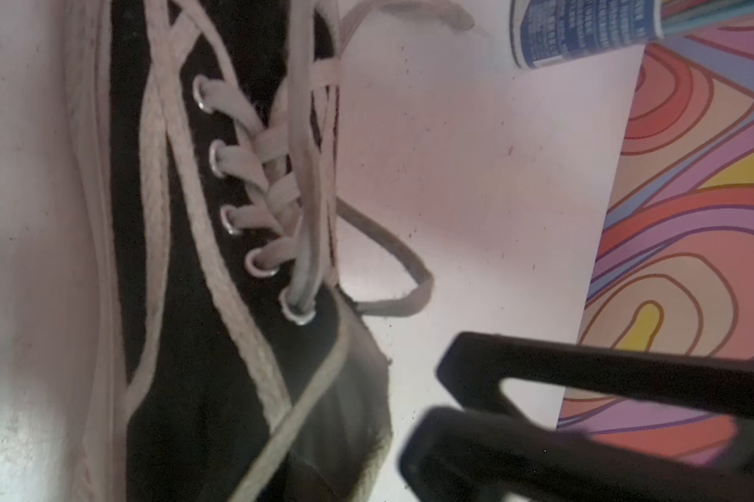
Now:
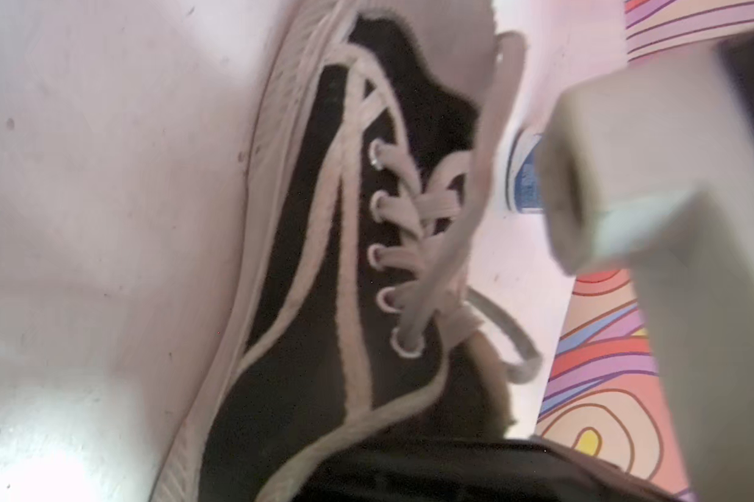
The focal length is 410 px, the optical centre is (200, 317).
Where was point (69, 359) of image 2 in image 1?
out of view
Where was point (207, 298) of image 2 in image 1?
hidden
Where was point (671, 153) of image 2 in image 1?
out of view
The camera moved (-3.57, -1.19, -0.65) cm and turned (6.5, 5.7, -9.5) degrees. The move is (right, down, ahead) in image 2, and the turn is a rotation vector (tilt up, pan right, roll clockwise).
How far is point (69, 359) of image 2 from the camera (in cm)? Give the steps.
In image 1: out of view, so can't triangulate
Depth ≈ 12.0 cm
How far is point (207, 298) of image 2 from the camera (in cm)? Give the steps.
In image 1: hidden, so can't triangulate
Depth ≈ 14.6 cm
